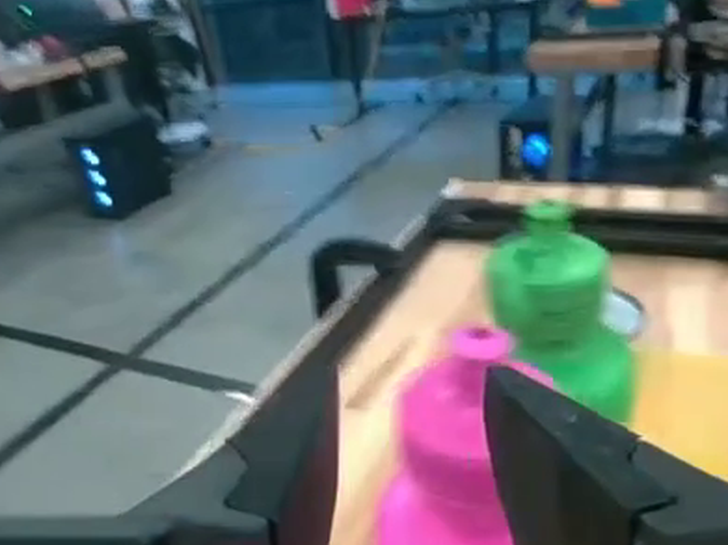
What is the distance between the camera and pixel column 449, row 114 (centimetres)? Estimated at 459.1 cm.
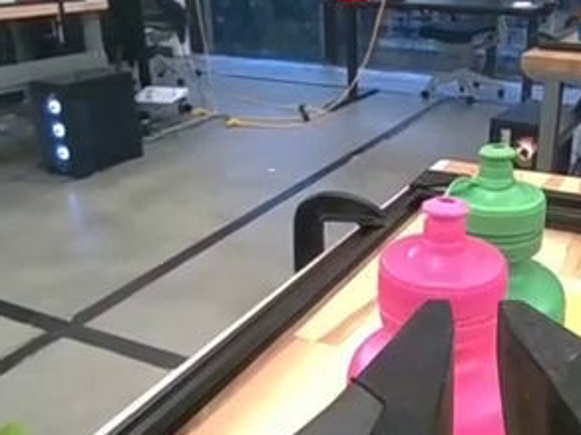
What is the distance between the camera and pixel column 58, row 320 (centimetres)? Estimated at 232.6 cm.
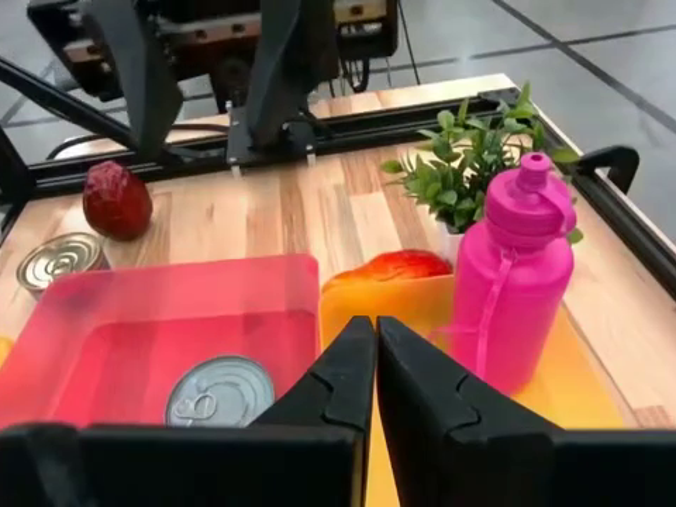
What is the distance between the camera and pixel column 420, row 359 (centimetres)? Estimated at 8.0 cm.
